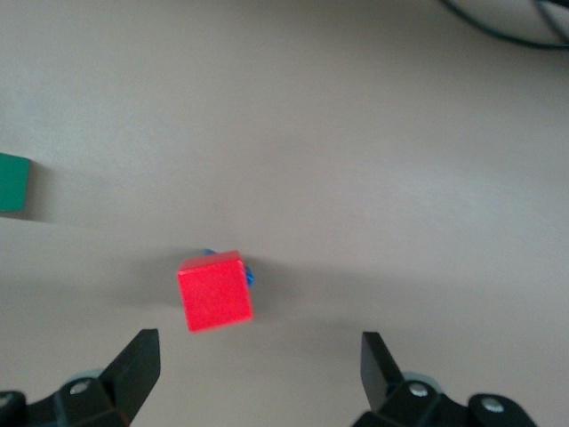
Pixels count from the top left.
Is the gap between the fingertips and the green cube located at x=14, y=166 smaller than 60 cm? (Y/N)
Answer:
Y
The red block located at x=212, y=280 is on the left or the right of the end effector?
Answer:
left
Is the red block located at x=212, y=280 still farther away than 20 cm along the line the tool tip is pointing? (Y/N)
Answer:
N
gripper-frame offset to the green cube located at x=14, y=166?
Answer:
left by 23.0 cm; up by 8.6 cm; forward by 15.2 cm
